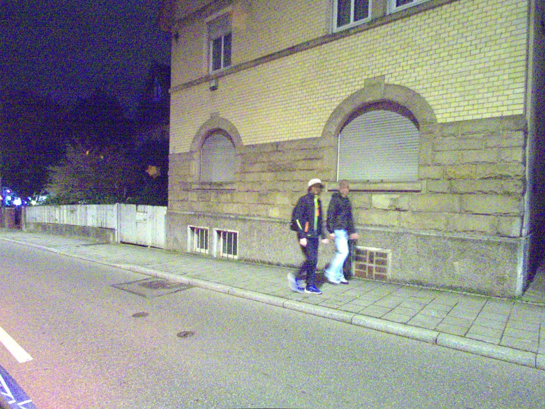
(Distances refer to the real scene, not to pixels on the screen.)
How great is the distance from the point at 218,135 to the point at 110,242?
22.6 feet

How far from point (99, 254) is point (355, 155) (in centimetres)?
844

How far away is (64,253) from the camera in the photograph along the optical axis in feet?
36.6

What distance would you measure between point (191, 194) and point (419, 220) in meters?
6.54

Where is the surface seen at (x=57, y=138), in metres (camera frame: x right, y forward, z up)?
(-18.03, 28.18, 5.36)

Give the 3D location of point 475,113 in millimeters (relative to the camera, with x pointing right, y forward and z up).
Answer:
(3136, 5318, 1366)

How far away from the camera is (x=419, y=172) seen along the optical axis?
6121 mm

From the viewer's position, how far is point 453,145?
5.56 metres

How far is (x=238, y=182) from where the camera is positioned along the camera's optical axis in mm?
8801

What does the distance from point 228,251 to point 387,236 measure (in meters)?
4.63

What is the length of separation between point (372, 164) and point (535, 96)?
2629 millimetres

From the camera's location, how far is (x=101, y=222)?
14.1 metres

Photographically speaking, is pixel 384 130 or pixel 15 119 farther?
pixel 15 119

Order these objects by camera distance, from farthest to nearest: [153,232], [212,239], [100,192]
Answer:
[100,192] → [153,232] → [212,239]

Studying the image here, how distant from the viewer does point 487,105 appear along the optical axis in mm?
5287

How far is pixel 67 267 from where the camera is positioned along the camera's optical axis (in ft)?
28.4

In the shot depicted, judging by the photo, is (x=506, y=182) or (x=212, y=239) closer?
(x=506, y=182)

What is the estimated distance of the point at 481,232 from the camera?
17.5 feet

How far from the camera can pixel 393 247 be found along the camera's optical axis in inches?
242

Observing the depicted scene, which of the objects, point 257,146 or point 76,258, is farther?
point 76,258

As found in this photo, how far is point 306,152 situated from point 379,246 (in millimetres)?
2502

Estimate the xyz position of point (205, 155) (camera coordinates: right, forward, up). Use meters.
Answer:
(-2.00, 10.05, 1.40)

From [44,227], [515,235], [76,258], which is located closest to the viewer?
[515,235]
